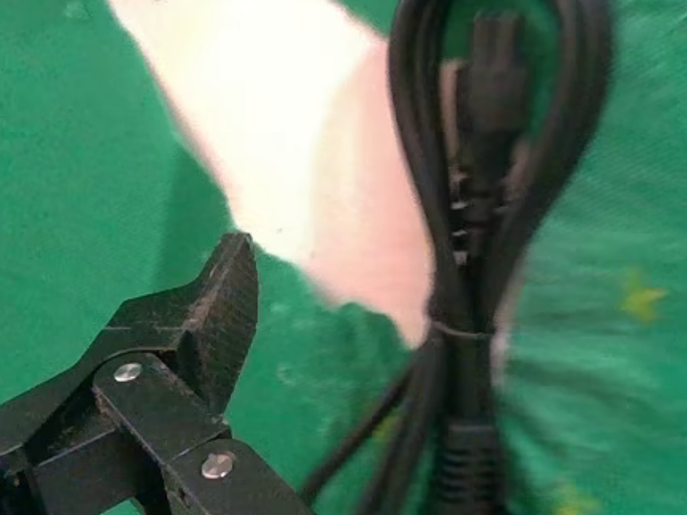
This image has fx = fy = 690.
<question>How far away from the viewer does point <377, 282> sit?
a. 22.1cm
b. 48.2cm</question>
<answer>a</answer>
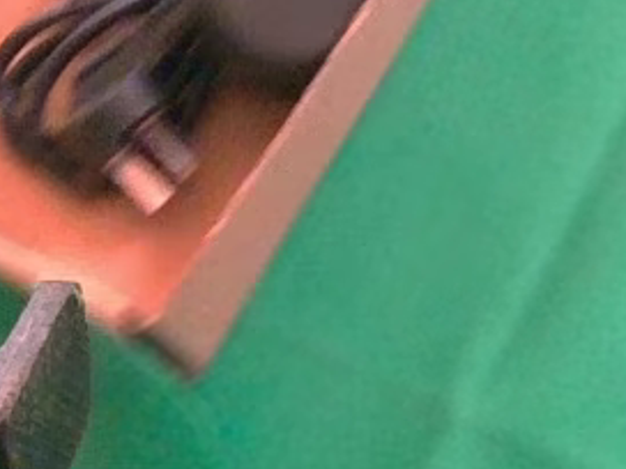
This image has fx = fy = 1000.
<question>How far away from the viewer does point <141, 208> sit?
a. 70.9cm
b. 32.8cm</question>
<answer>b</answer>
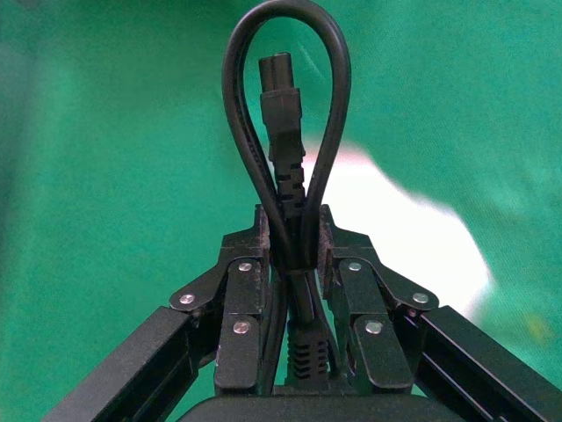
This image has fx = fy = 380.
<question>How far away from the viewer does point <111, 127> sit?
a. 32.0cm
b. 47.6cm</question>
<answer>a</answer>
